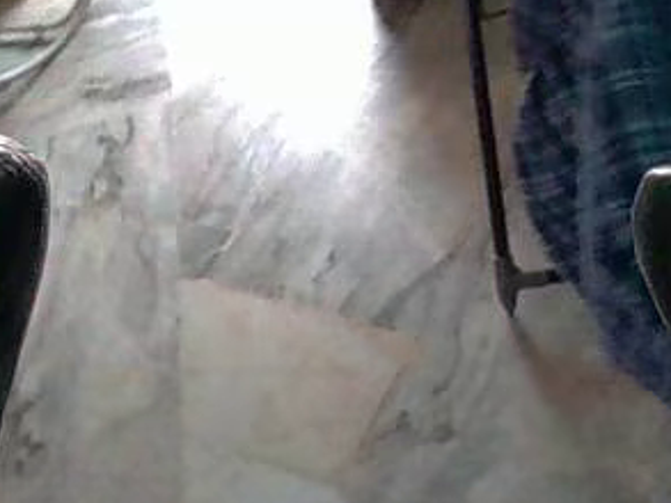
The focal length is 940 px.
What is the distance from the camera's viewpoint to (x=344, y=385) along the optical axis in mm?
958

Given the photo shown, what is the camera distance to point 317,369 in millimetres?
978

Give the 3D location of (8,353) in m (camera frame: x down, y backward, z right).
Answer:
(0.010, -0.090, -0.032)

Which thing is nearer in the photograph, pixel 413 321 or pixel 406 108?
pixel 413 321

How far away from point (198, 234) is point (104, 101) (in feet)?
1.264

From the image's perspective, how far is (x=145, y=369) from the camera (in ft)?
3.347

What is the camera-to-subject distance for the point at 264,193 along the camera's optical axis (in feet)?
3.920

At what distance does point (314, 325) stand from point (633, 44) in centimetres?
67.4

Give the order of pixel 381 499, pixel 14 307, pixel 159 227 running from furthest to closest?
pixel 159 227, pixel 381 499, pixel 14 307

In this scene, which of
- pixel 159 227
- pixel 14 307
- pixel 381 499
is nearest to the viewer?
pixel 14 307

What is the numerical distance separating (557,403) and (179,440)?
369 mm

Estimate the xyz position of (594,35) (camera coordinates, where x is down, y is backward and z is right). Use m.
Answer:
(-0.093, -0.394, 0.111)

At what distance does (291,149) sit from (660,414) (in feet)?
1.921

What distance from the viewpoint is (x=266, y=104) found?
4.389 ft

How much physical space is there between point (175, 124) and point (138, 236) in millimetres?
237

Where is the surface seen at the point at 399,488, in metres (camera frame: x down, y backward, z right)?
(0.211, -0.872, 0.057)

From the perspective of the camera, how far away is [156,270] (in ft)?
3.696

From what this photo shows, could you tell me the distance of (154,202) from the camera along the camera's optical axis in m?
1.220

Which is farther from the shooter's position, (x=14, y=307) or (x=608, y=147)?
(x=608, y=147)

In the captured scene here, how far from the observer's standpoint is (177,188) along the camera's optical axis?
1.232 metres

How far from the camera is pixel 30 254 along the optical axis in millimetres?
94

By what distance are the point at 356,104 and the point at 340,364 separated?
0.454 metres

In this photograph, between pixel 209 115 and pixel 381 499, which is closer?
pixel 381 499
